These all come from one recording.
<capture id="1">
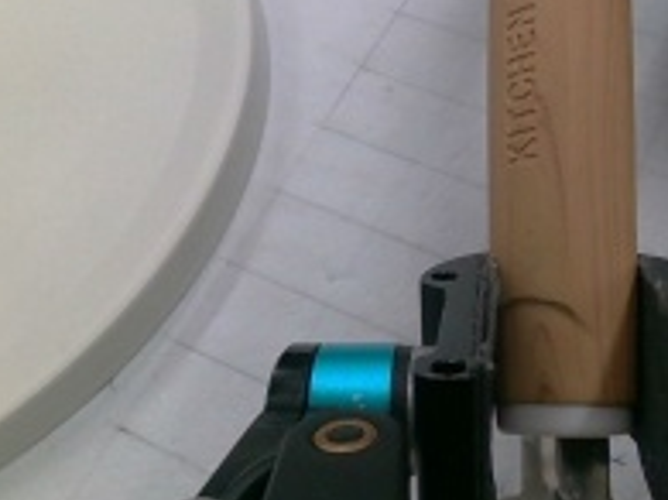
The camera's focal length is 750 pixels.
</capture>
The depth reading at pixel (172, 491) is 14.4cm.
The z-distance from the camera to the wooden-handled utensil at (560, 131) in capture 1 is 8.9cm.
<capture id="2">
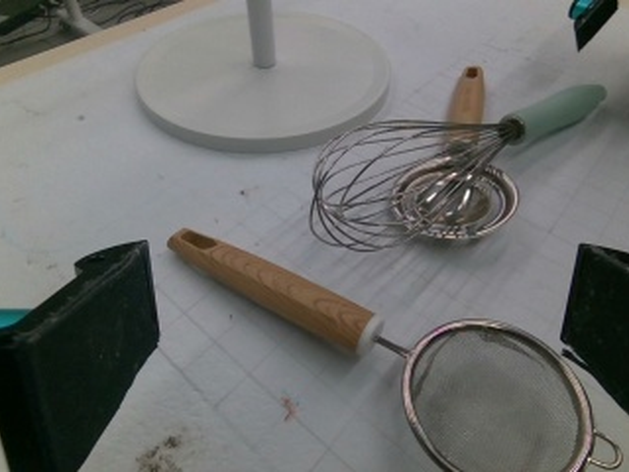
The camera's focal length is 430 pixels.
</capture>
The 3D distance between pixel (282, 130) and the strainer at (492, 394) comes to 20.5cm.
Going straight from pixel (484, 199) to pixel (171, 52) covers 28.6cm.
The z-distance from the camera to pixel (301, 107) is 31.5cm.
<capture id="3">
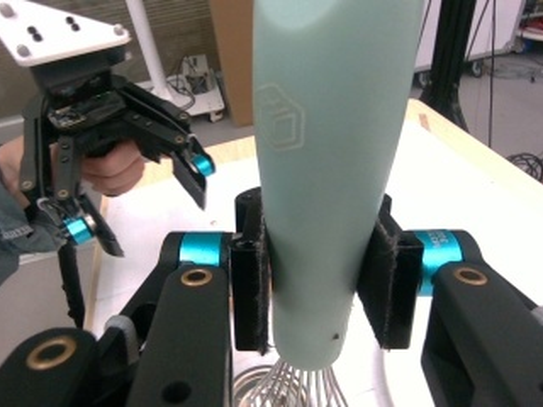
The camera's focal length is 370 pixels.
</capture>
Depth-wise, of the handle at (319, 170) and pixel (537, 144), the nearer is the handle at (319, 170).
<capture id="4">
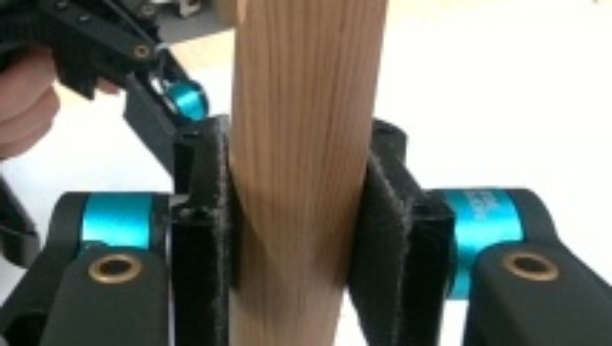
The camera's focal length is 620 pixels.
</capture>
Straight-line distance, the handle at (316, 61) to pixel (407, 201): 2.2cm.
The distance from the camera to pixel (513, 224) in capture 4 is 8.6cm.
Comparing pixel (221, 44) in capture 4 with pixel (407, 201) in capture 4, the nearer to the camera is pixel (407, 201) in capture 4.
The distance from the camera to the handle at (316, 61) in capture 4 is 7.6cm.
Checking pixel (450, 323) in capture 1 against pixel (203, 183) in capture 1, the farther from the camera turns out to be pixel (203, 183) in capture 1.
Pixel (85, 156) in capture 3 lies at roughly 29.1cm from the camera.
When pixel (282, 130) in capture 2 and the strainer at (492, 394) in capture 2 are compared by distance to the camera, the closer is the strainer at (492, 394) in capture 2.
